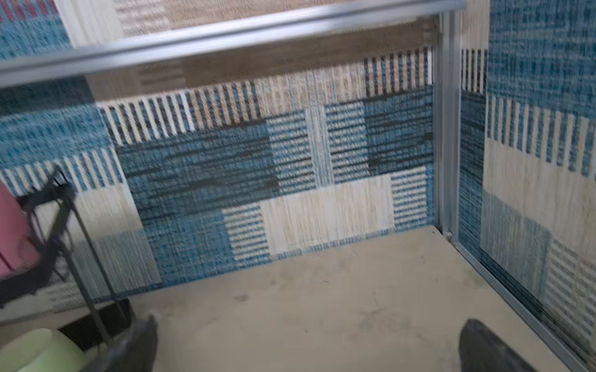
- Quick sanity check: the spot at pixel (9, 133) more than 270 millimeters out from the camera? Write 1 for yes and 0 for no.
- 1
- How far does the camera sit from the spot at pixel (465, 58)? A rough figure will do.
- Around 434 millimeters
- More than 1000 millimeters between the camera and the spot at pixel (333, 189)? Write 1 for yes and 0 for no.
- 0
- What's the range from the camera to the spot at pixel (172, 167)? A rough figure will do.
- Around 540 millimeters
